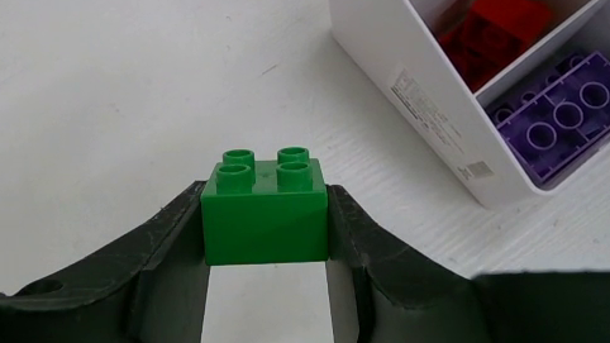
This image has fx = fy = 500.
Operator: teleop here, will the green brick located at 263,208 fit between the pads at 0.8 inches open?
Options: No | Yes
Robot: No
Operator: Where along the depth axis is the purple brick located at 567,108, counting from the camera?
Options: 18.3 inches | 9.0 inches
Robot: 9.0 inches
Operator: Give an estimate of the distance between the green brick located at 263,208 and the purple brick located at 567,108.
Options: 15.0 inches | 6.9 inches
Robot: 6.9 inches
